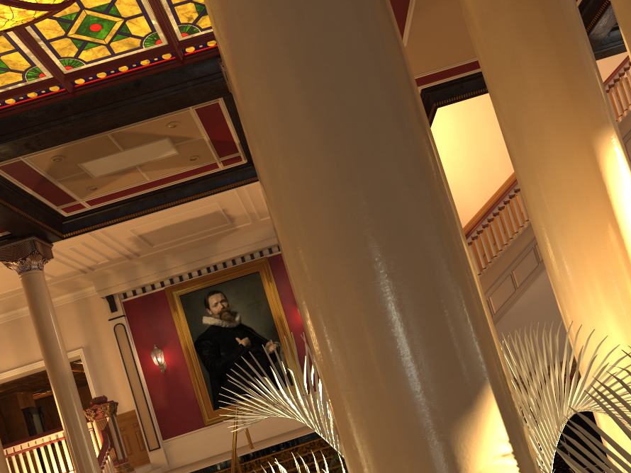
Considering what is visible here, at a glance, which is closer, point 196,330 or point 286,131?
point 286,131

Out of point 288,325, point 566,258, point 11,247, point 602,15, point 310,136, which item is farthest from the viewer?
point 288,325

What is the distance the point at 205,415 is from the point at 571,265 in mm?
13361

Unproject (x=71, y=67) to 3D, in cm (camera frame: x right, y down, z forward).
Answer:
(-256, -171, 714)

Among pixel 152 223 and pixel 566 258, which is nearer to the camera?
pixel 566 258

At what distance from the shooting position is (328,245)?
42.9 inches

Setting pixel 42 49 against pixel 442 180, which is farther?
pixel 42 49

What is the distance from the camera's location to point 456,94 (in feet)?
33.7

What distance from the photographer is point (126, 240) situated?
13009 mm

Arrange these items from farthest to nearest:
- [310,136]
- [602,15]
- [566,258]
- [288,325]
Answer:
[288,325]
[602,15]
[566,258]
[310,136]

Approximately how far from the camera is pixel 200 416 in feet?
46.8

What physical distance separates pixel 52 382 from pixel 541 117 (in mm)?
9498

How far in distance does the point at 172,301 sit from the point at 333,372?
14299mm

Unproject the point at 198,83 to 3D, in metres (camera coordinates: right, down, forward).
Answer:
(-1.35, -1.70, 7.63)

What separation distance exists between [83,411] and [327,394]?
975 centimetres

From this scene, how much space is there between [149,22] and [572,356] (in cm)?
632

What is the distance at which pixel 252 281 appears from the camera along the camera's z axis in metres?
15.0

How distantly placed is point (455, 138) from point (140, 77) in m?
10.0

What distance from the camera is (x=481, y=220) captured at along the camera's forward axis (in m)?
11.5

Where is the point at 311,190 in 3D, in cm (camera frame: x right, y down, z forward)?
(-1, -8, 111)

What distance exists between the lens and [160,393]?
14447 mm

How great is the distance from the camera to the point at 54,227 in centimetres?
1047

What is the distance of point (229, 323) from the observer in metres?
14.8
